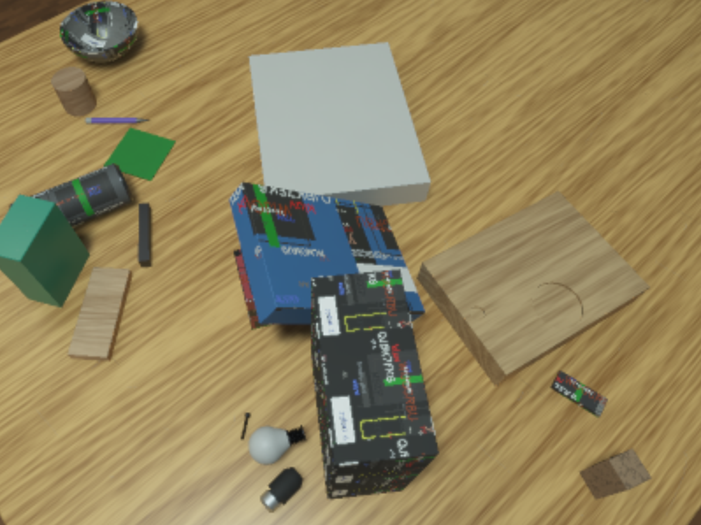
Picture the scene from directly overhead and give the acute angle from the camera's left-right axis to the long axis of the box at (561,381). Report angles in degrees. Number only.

34

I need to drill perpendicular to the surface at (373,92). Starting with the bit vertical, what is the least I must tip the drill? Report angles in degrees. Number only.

0

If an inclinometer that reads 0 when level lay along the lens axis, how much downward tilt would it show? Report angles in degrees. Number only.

62

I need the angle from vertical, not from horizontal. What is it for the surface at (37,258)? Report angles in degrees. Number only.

0

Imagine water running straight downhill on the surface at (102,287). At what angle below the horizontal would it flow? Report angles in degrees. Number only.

0

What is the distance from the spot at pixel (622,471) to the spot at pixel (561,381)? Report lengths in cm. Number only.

11

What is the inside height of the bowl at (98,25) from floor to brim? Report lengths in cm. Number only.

4

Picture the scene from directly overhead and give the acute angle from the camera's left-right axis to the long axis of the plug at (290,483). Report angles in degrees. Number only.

45

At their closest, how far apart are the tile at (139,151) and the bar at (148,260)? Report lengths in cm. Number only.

4

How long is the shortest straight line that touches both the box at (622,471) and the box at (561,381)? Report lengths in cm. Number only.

4

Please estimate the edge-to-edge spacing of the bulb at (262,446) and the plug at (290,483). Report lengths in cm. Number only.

1

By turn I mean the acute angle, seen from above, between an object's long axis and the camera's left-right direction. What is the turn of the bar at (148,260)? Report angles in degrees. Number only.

80

